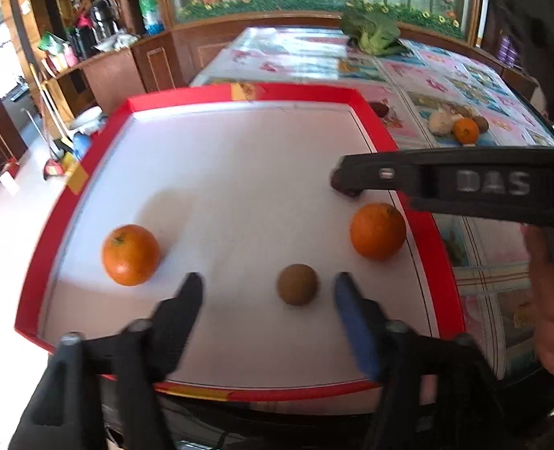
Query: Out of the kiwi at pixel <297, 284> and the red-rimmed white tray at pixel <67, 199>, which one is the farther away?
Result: the red-rimmed white tray
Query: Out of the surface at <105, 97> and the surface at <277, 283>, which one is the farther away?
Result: the surface at <105, 97>
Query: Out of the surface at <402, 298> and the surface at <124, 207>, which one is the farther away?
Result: the surface at <124, 207>
